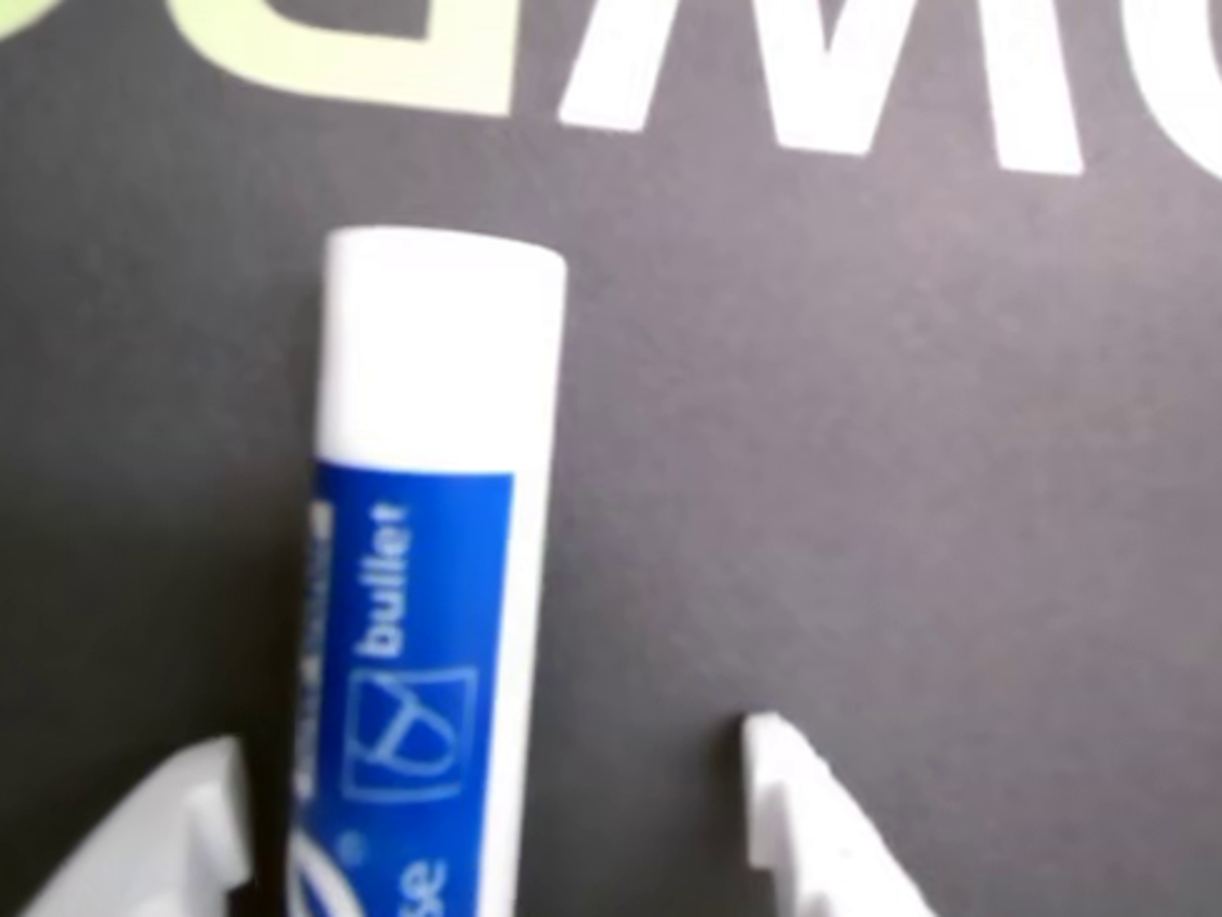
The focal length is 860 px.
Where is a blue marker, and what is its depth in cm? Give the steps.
Pixel: (426, 565)
Edge pixels: (309, 580), (539, 596)
Size in the image = √((539 − 309)² + (596 − 580)²) = 231 px
Actual size ≈ 1.7 cm
Depth = focal length × actual size / size in the image = 860 × 1.7 / 231 = 6.3 cm
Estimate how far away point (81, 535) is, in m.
0.081
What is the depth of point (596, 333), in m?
0.084
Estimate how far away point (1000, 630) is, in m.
0.087
